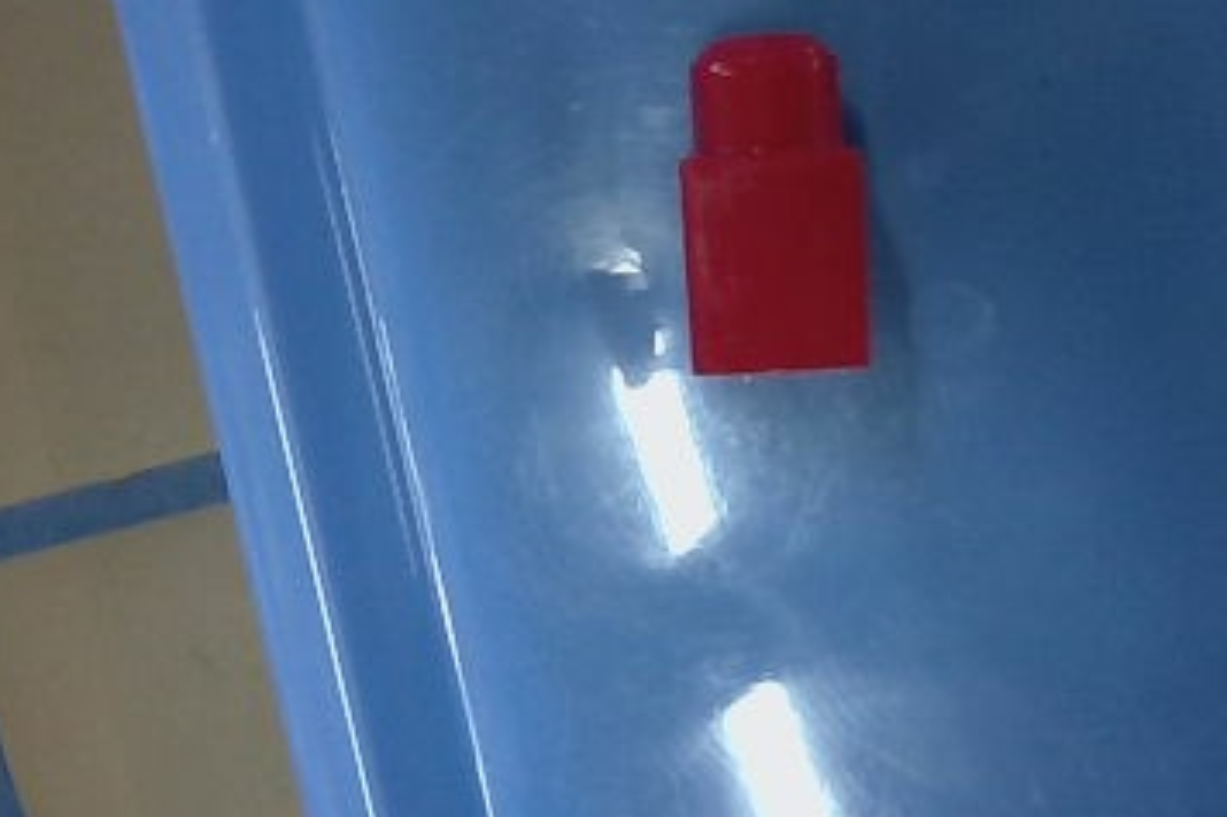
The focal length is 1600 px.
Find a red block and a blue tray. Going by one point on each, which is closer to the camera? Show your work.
Red block: pixel (773, 174), depth ≈ 26.9 cm
Blue tray: pixel (949, 718), depth ≈ 31.2 cm
Depths: 26.9 < 31.2
Closer: red block
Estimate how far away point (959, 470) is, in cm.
30.6
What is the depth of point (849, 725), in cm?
31.3
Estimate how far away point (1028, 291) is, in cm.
30.1
